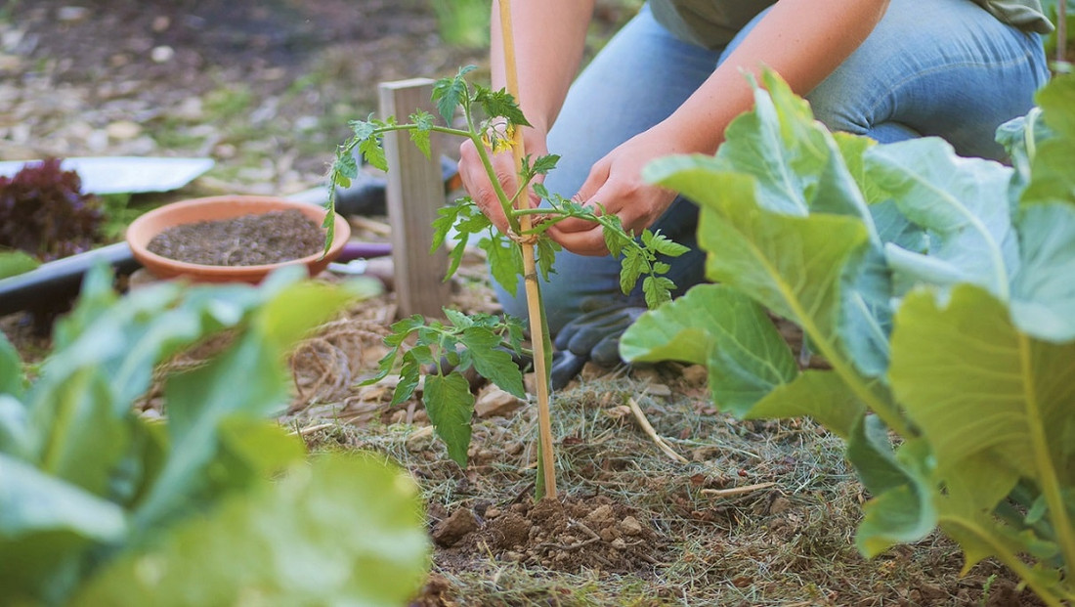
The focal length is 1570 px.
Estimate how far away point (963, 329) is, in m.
0.863
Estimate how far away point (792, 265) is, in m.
0.901
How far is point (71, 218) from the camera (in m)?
1.799
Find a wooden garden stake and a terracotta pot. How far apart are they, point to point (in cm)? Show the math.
Wooden garden stake: at (412, 205), depth ≈ 161.7 cm
Terracotta pot: at (222, 213), depth ≈ 173.1 cm
Offset across the image ≈ 22.0 cm
Depth offset = 173.1 - 161.7 = 11.4 cm
Distance = √(offset across the image² + depth offset²) = √(22.0² + 11.4²) = 24.8 cm
